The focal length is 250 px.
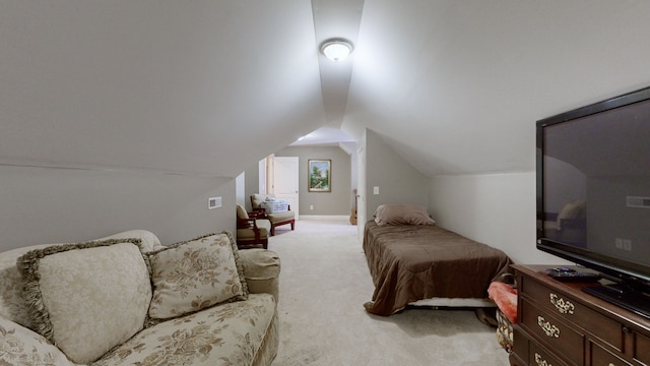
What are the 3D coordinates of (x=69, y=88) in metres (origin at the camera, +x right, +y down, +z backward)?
(-1.04, -0.38, -1.03)

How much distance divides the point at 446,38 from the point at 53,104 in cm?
197

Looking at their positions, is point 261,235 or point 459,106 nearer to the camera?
point 459,106

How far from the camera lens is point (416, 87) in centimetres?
218

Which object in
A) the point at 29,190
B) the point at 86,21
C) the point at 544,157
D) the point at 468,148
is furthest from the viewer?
the point at 468,148

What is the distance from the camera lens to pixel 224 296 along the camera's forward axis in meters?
1.45

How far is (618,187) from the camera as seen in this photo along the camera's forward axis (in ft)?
3.68

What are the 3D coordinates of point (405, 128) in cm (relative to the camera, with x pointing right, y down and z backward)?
(100, -67, -314)

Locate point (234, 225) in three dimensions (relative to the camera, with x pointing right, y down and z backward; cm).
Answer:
(-143, 66, -400)

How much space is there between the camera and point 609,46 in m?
1.03

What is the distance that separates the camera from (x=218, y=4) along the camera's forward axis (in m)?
1.25

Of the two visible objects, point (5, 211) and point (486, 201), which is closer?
point (5, 211)

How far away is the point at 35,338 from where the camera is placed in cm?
84

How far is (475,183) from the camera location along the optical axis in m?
3.00

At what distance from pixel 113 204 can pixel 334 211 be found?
6.40 m

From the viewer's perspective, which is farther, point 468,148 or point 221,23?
point 468,148

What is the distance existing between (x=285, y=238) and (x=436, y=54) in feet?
14.7

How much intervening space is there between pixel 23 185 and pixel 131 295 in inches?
30.1

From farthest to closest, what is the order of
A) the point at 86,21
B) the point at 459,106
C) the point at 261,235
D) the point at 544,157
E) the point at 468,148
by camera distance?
the point at 261,235 > the point at 468,148 > the point at 459,106 > the point at 544,157 > the point at 86,21

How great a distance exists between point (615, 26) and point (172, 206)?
9.92 ft

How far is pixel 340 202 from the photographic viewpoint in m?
7.87

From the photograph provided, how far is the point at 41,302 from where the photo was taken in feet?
3.05

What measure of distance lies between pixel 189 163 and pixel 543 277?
2.69m
